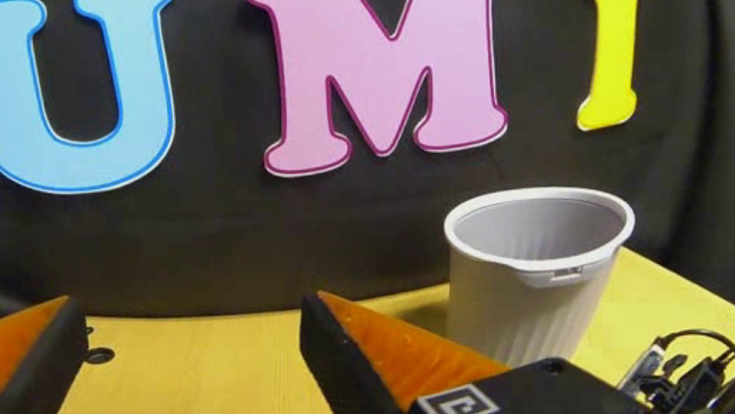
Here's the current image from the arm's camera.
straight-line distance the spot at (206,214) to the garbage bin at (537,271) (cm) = 42.4
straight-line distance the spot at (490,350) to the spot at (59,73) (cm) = 65.6
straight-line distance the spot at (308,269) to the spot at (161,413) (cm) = 31.4
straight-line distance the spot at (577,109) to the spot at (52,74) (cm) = 75.7
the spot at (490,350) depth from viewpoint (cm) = 50.6
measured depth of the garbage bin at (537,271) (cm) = 43.3
